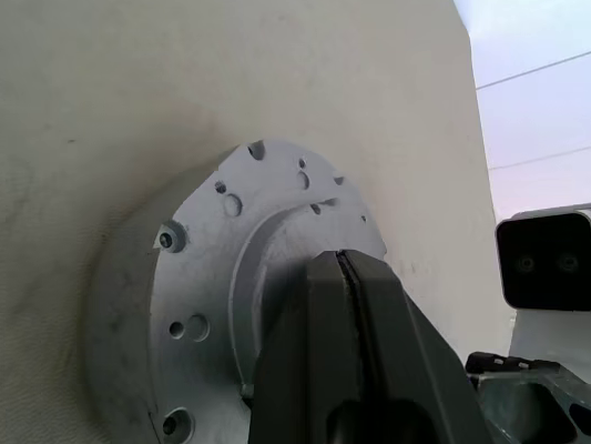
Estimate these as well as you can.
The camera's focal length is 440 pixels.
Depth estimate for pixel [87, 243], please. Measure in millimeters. 100 millimeters
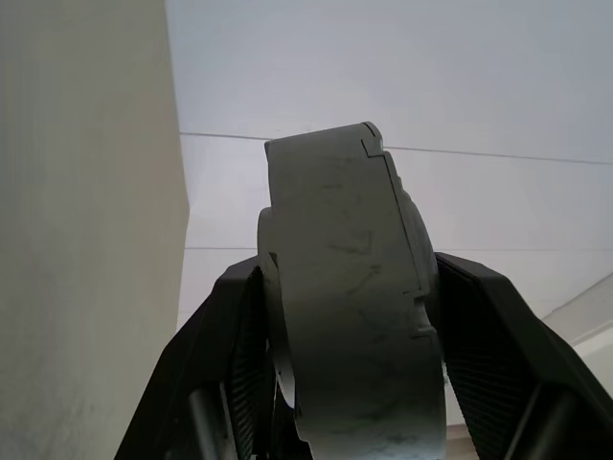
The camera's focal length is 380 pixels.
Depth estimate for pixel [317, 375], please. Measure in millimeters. 77 millimeters
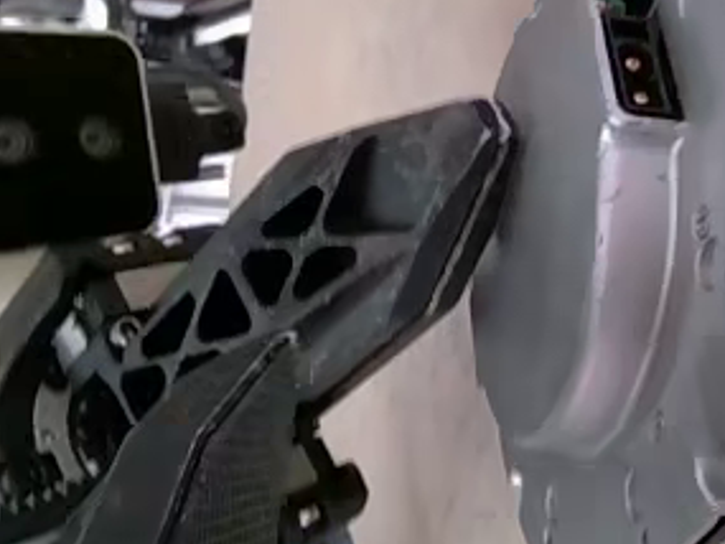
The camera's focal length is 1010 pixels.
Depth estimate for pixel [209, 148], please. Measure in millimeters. 225 millimeters
